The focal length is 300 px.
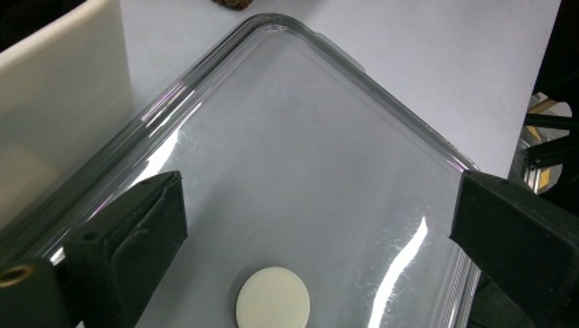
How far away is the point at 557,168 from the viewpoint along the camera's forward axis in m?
1.236

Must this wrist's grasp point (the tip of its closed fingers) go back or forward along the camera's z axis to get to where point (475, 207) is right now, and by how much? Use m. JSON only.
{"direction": "back", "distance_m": 0.039}

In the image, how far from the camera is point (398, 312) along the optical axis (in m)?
0.161

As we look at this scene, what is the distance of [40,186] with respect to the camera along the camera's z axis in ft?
0.376

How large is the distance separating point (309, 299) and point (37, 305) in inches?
4.43

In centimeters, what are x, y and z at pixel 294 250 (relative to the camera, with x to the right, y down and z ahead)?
(0.2, 4.4, 15.1)

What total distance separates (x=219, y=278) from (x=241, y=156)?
60 mm

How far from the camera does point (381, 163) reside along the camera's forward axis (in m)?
0.186

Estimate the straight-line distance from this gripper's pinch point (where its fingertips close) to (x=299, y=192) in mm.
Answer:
49

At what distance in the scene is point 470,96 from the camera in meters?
0.238

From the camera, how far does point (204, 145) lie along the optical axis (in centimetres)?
15.0

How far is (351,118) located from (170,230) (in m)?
0.137

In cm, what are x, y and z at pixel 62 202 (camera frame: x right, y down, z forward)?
(-9.4, 1.6, 12.1)

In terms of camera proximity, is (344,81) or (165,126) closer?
(165,126)

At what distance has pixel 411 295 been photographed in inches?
6.56

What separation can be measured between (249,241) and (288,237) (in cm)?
2.1

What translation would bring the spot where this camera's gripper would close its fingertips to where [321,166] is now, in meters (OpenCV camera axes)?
(0.009, -0.006, 0.057)

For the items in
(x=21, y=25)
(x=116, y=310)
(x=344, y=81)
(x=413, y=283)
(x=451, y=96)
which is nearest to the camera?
(x=116, y=310)

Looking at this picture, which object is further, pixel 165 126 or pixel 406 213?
pixel 406 213

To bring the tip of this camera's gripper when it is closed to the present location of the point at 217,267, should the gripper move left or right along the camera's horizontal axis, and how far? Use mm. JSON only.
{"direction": "left", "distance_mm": 43}

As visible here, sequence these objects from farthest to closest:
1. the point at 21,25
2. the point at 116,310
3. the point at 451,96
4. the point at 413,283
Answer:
1. the point at 451,96
2. the point at 413,283
3. the point at 21,25
4. the point at 116,310

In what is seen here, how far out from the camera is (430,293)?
0.563 ft

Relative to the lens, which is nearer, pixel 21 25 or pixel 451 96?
pixel 21 25

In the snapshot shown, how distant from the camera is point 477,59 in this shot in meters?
0.256

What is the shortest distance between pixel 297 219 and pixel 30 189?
0.113m

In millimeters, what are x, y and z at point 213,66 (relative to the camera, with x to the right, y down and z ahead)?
(-43, -55, 165)

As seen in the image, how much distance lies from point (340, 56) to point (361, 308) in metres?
0.155
